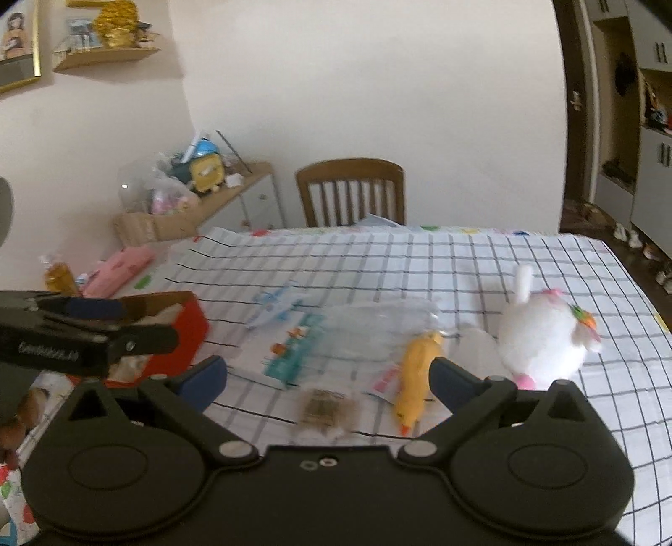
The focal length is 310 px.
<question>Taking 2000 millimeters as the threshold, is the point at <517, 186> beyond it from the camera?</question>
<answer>no</answer>
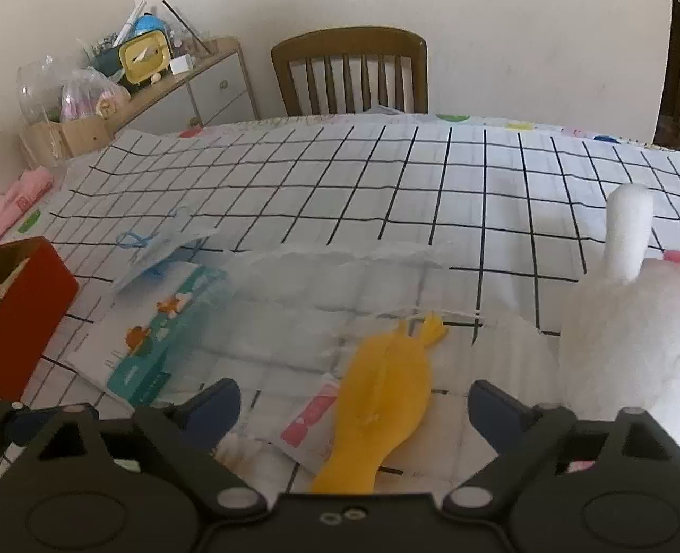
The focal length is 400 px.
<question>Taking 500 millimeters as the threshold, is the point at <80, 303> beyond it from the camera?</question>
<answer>no</answer>
